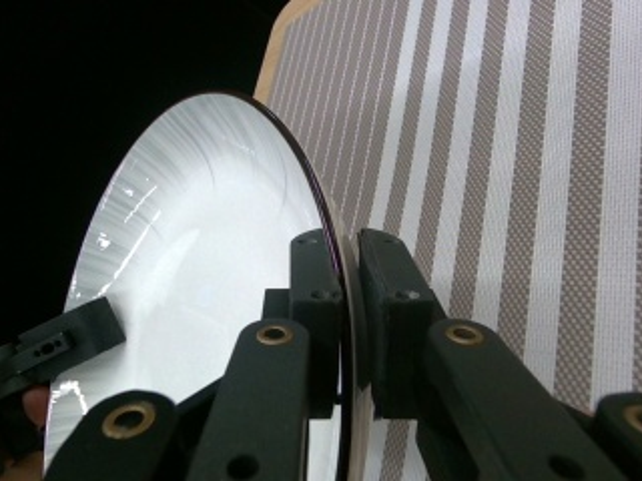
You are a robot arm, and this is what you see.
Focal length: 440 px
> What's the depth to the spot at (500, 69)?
21.3 cm
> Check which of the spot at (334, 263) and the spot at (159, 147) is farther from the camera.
the spot at (159, 147)
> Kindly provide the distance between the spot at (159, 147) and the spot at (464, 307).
15.1 cm
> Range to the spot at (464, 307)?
18.9 cm
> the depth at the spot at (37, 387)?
19.7 cm
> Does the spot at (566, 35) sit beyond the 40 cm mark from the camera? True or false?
false
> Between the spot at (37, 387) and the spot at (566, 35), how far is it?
28.7 cm
